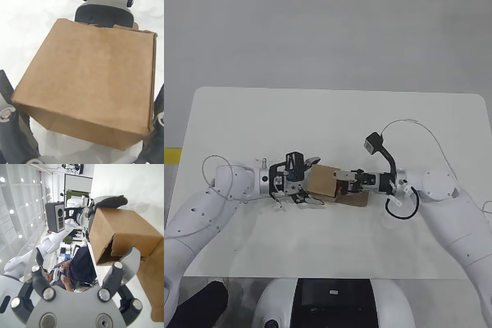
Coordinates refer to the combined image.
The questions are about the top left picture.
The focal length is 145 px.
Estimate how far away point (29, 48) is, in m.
0.219
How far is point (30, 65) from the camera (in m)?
0.097
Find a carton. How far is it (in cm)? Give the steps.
Location: (89, 78)
Endpoints: (24, 73), (152, 94)
Size in pixels = √((152 - 24)² + (94 - 73)²) = 130 px
Physical size ≈ 8.1 cm
Distance = focal length · physical size / size in pixels = 145 · 8.1 / 130 = 9.0 cm
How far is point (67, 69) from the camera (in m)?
0.094
